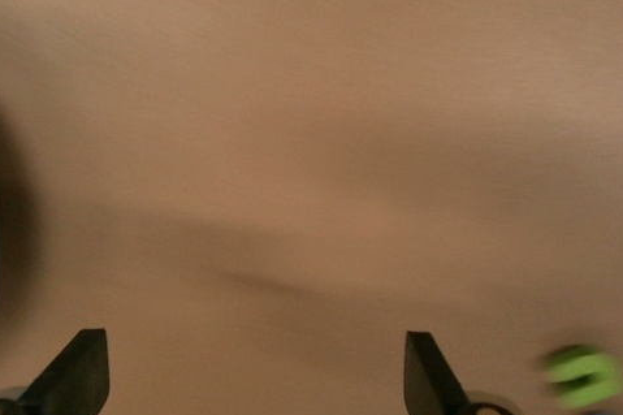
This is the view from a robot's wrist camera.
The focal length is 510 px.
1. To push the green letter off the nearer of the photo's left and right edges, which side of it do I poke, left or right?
left
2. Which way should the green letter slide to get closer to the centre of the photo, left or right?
left
